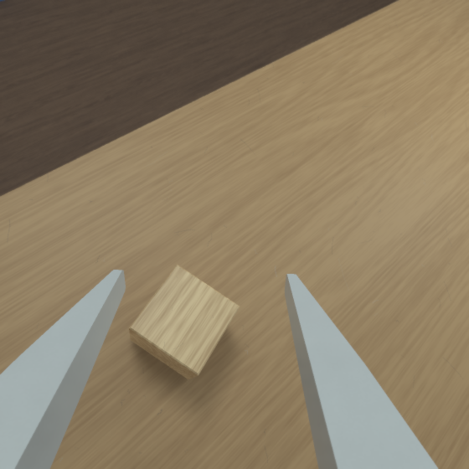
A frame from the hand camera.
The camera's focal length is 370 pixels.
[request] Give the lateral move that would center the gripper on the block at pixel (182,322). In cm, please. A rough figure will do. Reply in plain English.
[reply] About 2 centimeters to the left.
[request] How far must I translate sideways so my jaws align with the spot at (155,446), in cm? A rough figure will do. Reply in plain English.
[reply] Roughly 4 centimeters to the left for the spot at (155,446).
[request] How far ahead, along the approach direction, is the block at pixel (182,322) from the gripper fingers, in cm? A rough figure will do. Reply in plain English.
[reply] Estimated 6 centimeters.
